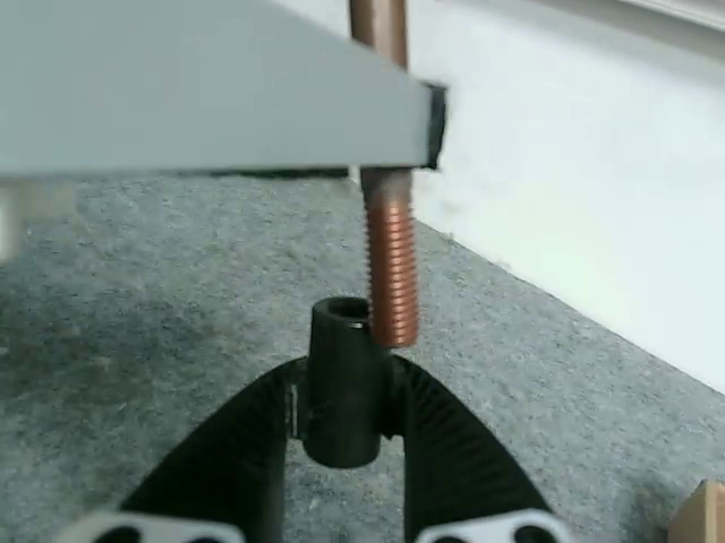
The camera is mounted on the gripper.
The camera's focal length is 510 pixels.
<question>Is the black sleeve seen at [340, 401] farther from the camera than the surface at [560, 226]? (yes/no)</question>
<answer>no</answer>
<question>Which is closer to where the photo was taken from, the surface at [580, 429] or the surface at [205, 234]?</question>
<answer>the surface at [580, 429]</answer>
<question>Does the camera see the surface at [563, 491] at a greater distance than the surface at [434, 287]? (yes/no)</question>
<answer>no</answer>
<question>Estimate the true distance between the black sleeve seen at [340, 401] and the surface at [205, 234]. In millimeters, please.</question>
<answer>316 millimetres</answer>
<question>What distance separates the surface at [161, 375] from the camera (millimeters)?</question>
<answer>271 millimetres</answer>
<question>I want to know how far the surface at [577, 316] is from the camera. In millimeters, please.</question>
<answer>448 millimetres</answer>
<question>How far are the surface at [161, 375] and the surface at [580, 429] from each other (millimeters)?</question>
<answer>254 millimetres</answer>
